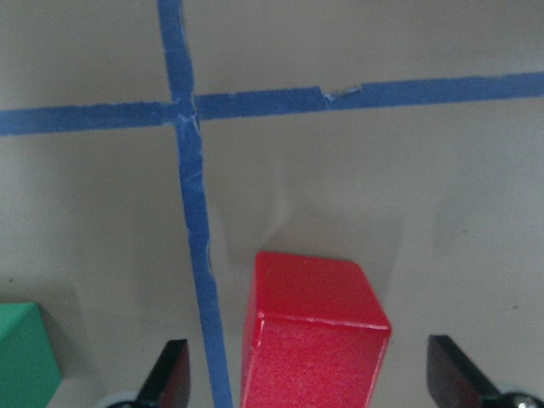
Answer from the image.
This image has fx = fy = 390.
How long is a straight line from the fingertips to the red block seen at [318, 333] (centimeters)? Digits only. 2.5
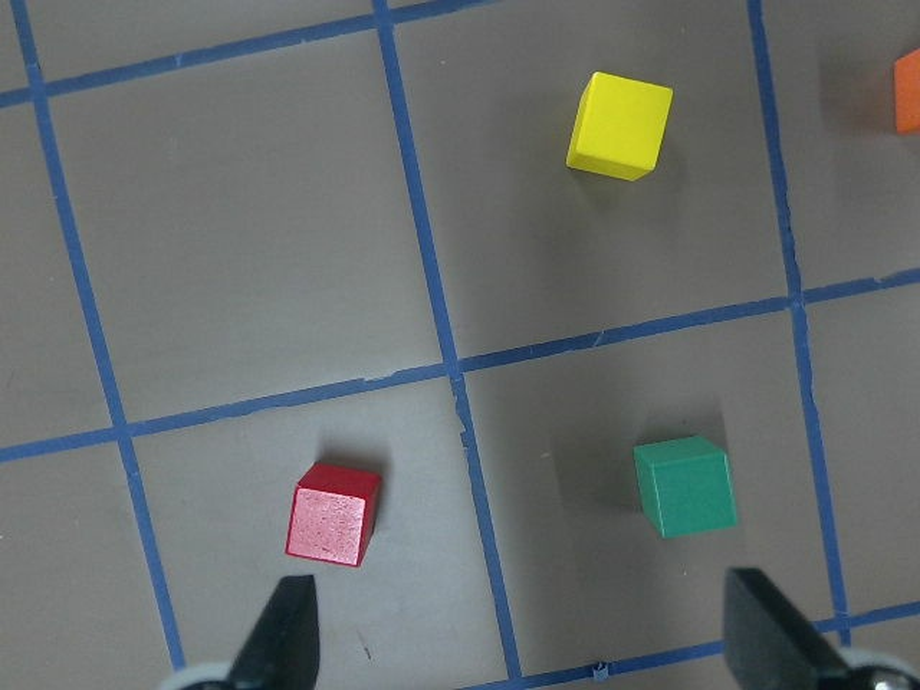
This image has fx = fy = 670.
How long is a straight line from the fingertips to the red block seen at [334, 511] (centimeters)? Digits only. 28.1
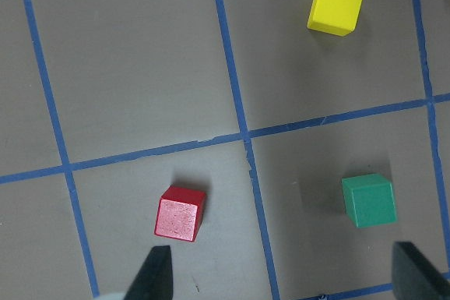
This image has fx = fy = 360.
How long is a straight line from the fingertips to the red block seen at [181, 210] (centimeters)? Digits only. 28.4
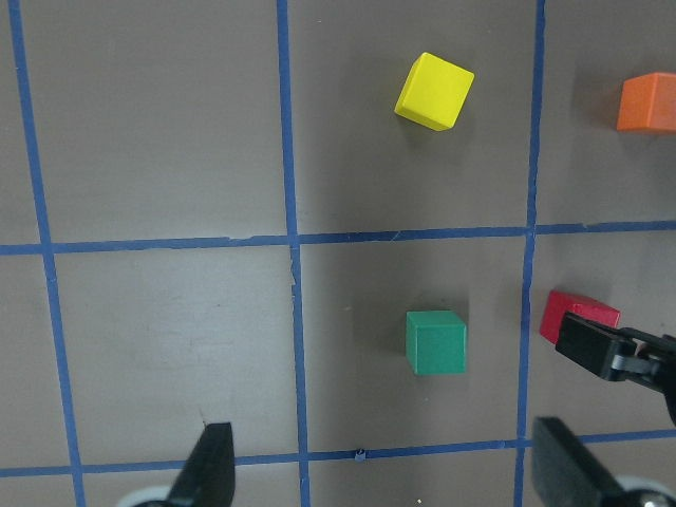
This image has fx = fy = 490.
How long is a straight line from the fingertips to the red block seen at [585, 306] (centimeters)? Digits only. 37.5
